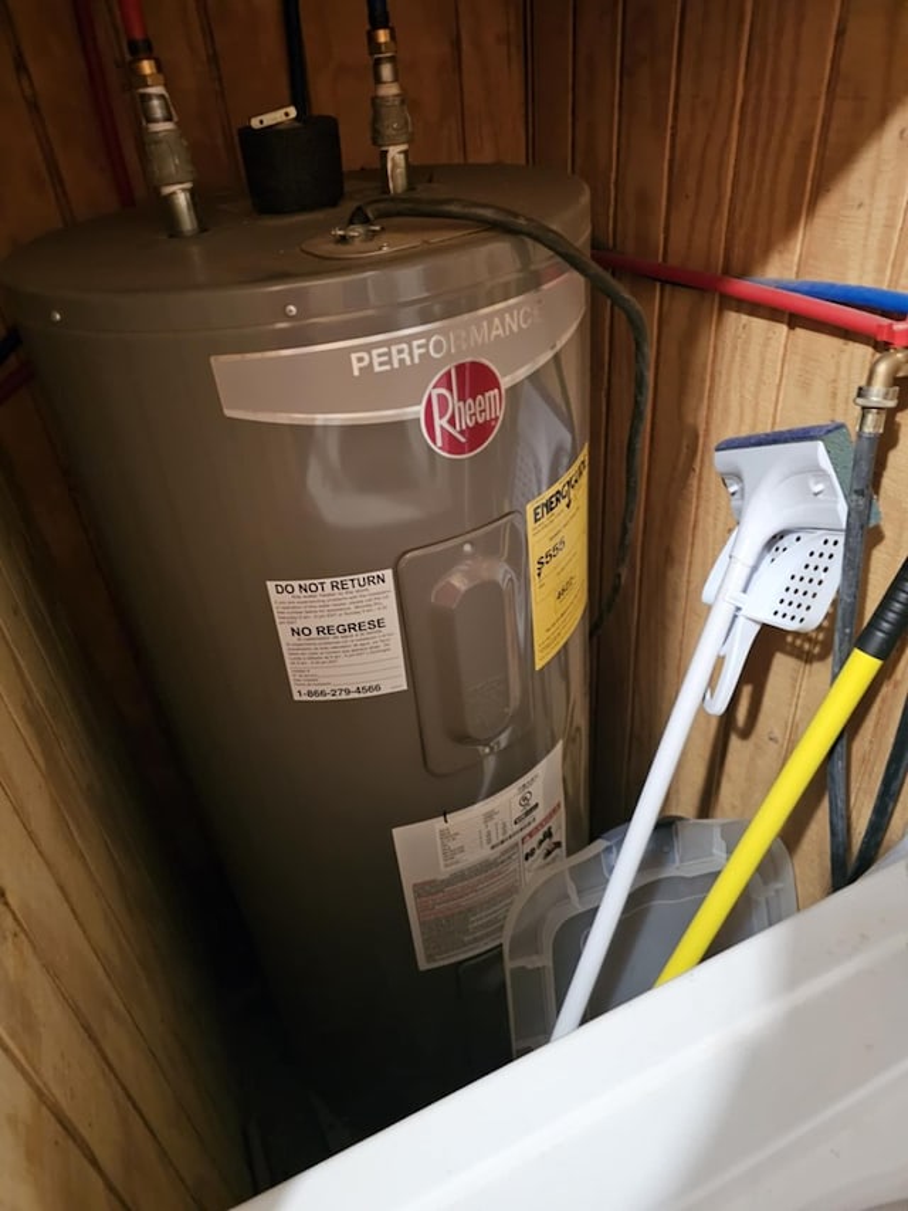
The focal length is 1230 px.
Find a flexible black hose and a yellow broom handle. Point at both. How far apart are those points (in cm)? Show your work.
Flexible black hose: at (844, 638), depth ≈ 123.0 cm
Yellow broom handle: at (775, 809), depth ≈ 125.4 cm
Offset in the image plane ≈ 18.7 cm
Depth offset = 125.4 - 123.0 = 2.4 cm
Straight-line distance = sqrt(offset in the image plane^2 + depth offset^2) = sqrt(18.7^2 + 2.4^2) = 18.9 cm
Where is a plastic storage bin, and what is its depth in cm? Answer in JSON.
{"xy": [641, 922], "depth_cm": 150.2}
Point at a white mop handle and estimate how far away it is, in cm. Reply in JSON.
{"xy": [650, 798], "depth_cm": 129.8}
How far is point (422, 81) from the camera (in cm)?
145.9
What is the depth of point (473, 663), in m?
1.173
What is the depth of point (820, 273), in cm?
119.9
